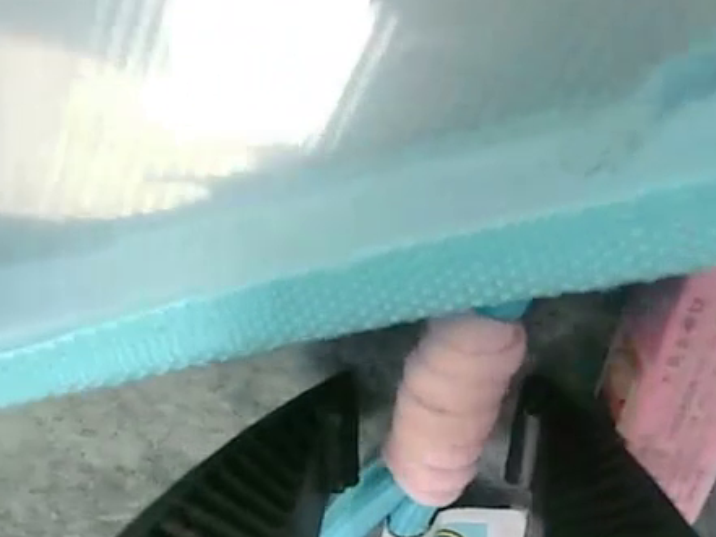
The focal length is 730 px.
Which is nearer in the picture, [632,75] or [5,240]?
[632,75]

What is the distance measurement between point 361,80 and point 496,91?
0.058 feet

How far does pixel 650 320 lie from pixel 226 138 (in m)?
0.063

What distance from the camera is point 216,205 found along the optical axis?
4.21 inches

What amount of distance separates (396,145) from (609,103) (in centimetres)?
2.9

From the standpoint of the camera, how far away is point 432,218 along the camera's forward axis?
0.104 meters

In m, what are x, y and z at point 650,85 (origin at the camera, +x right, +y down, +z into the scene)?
(0.038, -0.024, 0.092)

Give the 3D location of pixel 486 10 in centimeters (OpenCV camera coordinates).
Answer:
(1.6, -3.2, 9.0)

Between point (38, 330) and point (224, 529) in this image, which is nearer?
point (224, 529)

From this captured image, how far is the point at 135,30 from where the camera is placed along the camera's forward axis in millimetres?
96

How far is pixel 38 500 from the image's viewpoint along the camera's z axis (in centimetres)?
14.1

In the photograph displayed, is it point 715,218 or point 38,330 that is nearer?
point 715,218

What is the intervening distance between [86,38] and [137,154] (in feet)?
0.052

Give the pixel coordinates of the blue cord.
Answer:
(356, 515)

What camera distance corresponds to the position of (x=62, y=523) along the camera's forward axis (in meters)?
0.144

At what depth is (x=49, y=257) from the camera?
4.49 inches

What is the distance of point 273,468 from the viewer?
4.05 inches

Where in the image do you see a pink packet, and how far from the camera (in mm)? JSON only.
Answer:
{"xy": [695, 365], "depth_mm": 95}

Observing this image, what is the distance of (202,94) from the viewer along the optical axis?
99 millimetres
